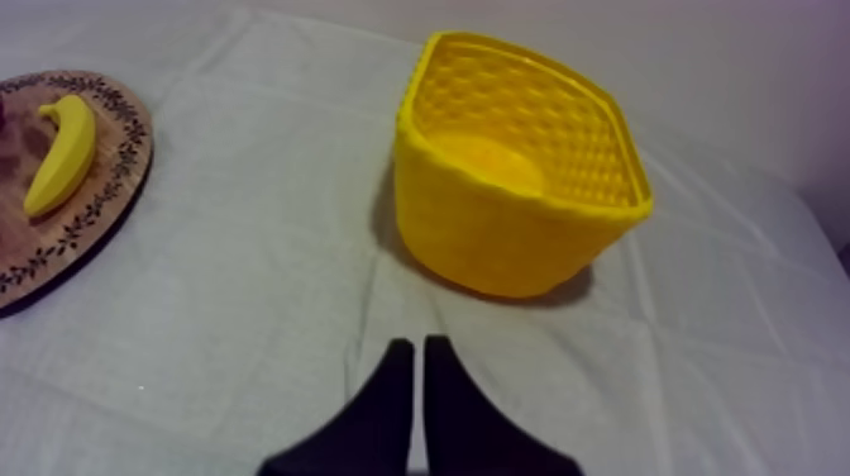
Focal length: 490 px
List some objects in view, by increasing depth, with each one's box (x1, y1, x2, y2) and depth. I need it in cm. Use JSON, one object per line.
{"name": "round wooden tray", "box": [0, 71, 153, 318], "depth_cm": 25.3}
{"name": "yellow toy banana", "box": [24, 95, 96, 218], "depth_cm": 28.8}
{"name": "white tablecloth", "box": [0, 5, 850, 476], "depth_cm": 31.1}
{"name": "yellow plastic basket", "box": [395, 32, 653, 298], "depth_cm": 46.2}

